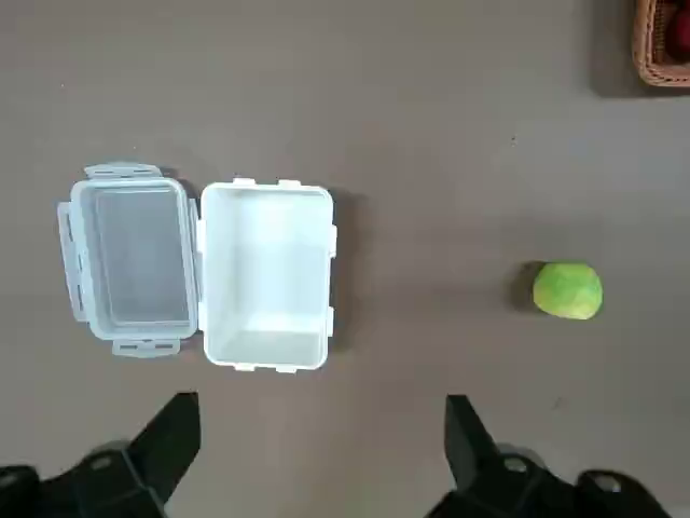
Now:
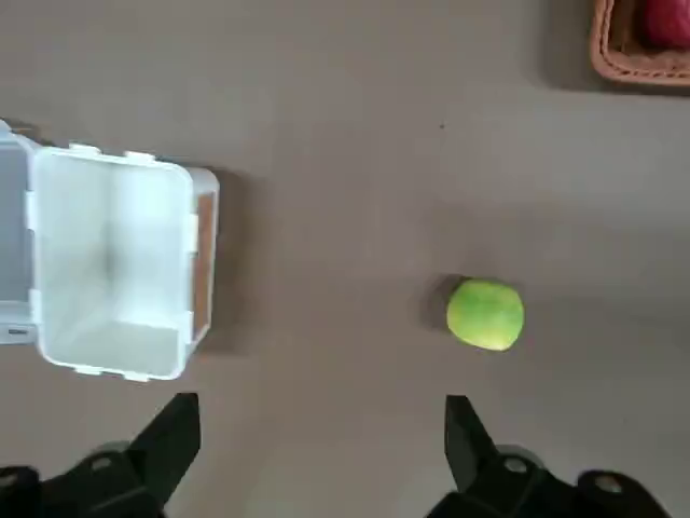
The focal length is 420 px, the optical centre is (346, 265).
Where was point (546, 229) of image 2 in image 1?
[608, 214]
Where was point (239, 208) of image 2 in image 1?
[348, 222]
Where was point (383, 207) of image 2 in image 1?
[469, 209]
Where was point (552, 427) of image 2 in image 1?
[631, 388]
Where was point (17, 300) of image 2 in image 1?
[159, 319]
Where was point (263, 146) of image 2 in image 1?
[366, 168]
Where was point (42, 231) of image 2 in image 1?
[206, 253]
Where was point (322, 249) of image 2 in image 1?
[420, 250]
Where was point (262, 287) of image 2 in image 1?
[370, 288]
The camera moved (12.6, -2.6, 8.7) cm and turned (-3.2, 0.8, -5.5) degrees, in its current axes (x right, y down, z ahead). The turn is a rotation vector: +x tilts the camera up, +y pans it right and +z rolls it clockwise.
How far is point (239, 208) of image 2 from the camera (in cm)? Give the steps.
Match in image 1: (348, 222)
Lens distortion: small
Corrected for the turn = (348, 222) rotated by (3.2, -0.8, 5.5) degrees = (347, 198)
Shift in x = 347 − 239 = 108 px
Pixels from centre = 347 − 346 = 1 px
Depth = (focal length × move right − pixels from centre × move ahead) / shift = (420 × 12.6 − 1 × 8.7) / 108 = (5292 − 8.7) / 108 = 5283.3 / 108 = 48.9 cm
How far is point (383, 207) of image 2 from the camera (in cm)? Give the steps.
Match in image 1: (469, 209)
Lens distortion: small
Corrected for the turn = (469, 209) rotated by (3.2, -0.8, 5.5) degrees = (470, 197)
Shift in x = 470 − 383 = 87 px
Pixels from centre = 470 − 346 = 124 px
Depth = (focal length × move right − pixels from centre × move ahead) / shift = (420 × 12.6 − 124 × 8.7) / 87 = (5292 − 1078.8) / 87 = 4213.2 / 87 = 48.4 cm
